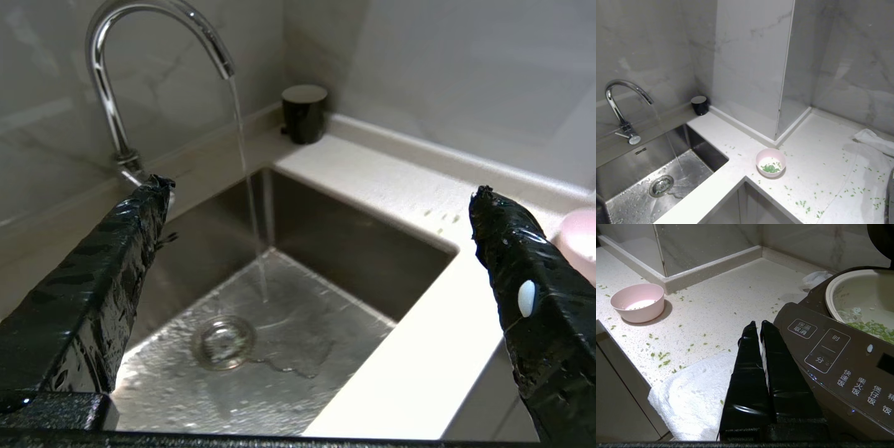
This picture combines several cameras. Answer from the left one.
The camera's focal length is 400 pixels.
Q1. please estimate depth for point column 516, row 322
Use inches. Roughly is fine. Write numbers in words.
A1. Four inches

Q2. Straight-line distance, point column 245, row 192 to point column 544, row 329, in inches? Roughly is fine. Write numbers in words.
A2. Twenty-nine inches

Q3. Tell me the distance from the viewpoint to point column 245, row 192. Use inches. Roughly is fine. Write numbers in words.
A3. Thirty-two inches

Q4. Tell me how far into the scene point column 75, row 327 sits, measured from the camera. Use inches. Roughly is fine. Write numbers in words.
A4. Three inches

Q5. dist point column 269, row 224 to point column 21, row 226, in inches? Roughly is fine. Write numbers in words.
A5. Eighteen inches

